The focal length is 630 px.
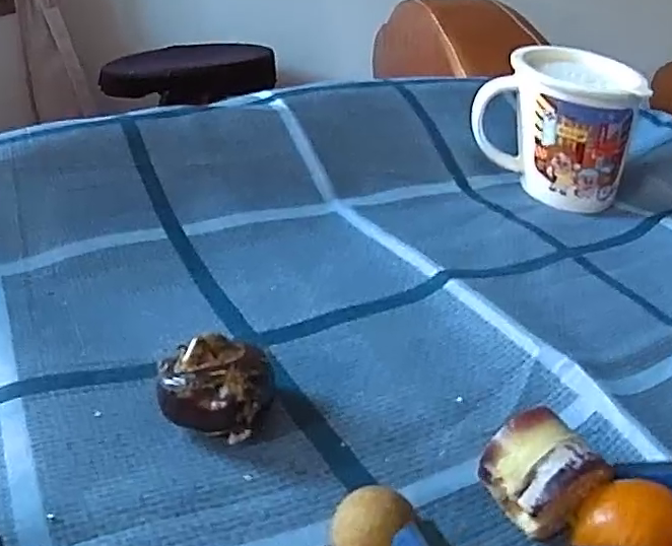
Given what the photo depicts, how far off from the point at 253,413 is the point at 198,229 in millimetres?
163

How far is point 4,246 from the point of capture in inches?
11.94

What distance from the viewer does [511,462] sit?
0.17 meters

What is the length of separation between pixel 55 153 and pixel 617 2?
8.489ft

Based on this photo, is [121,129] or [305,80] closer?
[121,129]

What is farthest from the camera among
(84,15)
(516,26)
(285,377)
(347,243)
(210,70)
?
(84,15)

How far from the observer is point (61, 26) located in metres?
2.07

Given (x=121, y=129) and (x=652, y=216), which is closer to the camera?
(x=121, y=129)

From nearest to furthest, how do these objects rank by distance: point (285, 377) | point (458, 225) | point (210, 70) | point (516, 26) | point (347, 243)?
point (285, 377) → point (347, 243) → point (458, 225) → point (516, 26) → point (210, 70)

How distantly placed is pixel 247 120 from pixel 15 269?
7.20 inches

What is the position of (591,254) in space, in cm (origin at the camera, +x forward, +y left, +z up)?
(36.0, -15.8, 1.6)

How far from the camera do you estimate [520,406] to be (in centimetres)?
23.3

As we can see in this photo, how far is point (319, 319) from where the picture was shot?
281mm

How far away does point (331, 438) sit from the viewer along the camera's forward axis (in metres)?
0.21

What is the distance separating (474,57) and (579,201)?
0.97 metres

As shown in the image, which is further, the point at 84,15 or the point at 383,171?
the point at 84,15

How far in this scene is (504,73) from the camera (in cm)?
125.3

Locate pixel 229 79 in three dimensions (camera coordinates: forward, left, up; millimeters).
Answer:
(1940, 319, 636)

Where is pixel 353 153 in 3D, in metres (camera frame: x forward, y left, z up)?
(0.414, -0.014, 0.080)

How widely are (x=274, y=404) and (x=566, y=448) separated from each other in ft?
0.36

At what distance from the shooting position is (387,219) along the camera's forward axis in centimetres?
37.4

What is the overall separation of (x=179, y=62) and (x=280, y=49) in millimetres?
546

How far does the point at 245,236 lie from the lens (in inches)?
13.49
